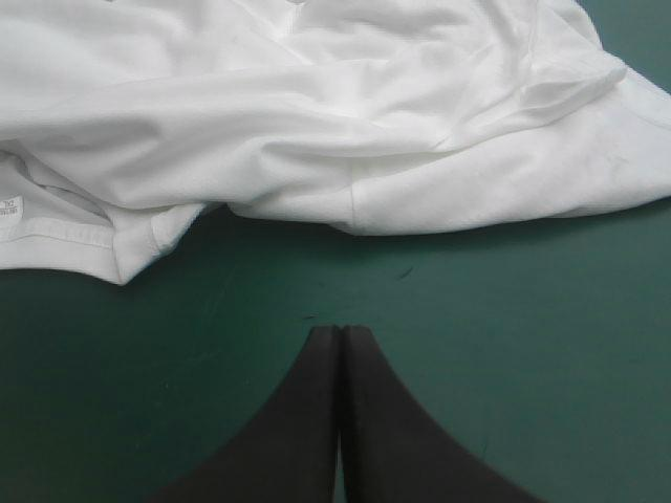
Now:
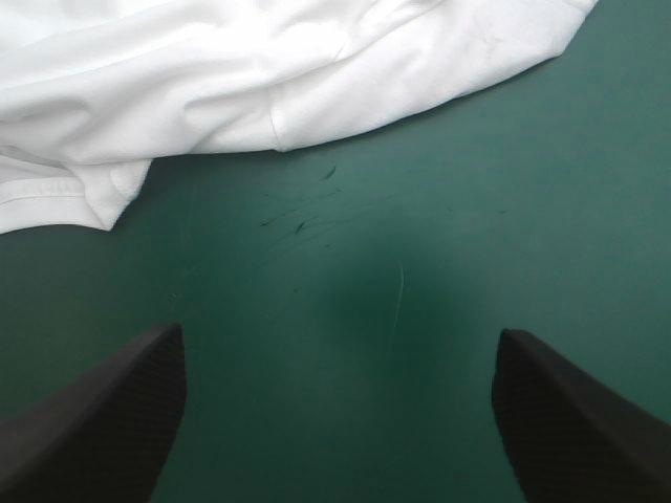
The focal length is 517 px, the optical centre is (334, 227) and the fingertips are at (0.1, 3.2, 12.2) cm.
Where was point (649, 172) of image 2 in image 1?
out of view
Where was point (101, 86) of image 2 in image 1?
[183, 112]
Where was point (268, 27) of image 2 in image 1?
[368, 110]
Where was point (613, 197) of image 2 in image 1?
out of view
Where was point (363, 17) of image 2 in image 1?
[470, 119]
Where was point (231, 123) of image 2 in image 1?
[305, 187]
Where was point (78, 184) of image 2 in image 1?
[110, 234]
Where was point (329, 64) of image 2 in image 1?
[426, 153]
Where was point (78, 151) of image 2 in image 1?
[127, 189]
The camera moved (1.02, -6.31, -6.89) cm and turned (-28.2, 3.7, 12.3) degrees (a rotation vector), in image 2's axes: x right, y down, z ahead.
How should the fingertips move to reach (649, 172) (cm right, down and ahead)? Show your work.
In image 1: out of view, so can't triangulate
Depth ≈ 25.6 cm
Right of the camera ≈ 15.4 cm
Down from the camera ≈ -2.7 cm
From the fingertips = (right, down, depth) - fingertips = (15.4, -2.7, 25.6) - (0.1, 3.2, 12.2) = (15.3, -5.9, 13.4) cm
Between the fingers? no
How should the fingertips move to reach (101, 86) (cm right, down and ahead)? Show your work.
In image 1: (183, 112)
Lens distortion: small
Without the rotation = (183, 112) rotated by (28.2, -3.7, -12.3) degrees = (39, -168)
Disparity in y = -168 - 86 = -254 px
Pixels from centre = -168 - 227 = -395 px
Depth = (focal length · move down - pixels from centre · move ahead) / disparity = (517 · (-6.31) - (-395) · (-6.89)) / (-254) = (-3262.27 - 2721.55) / (-254) = -5983.82 / (-254) = 23.6 cm
Right of the camera = (x - centre x) · depth / focal length = (101 - 334) · 23.6 / 517 = -10.6 cm
Down from the camera = (y - centre y) · depth / focal length = (86 - 227) · 23.6 / 517 = -6.4 cm
From the fingertips = (right, down, depth) - fingertips = (-10.6, -6.4, 23.6) - (0.1, 3.2, 12.2) = (-10.7, -9.6, 11.4) cm
Between the fingers? no
